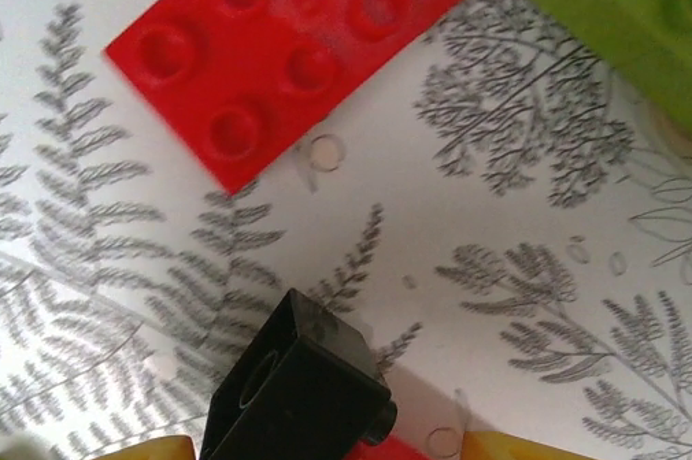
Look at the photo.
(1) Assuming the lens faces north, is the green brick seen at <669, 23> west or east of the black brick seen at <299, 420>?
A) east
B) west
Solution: A
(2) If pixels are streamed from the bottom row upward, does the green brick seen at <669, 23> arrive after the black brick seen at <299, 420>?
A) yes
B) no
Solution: A
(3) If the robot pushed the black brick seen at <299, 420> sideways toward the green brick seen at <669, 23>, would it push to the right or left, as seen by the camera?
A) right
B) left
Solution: A
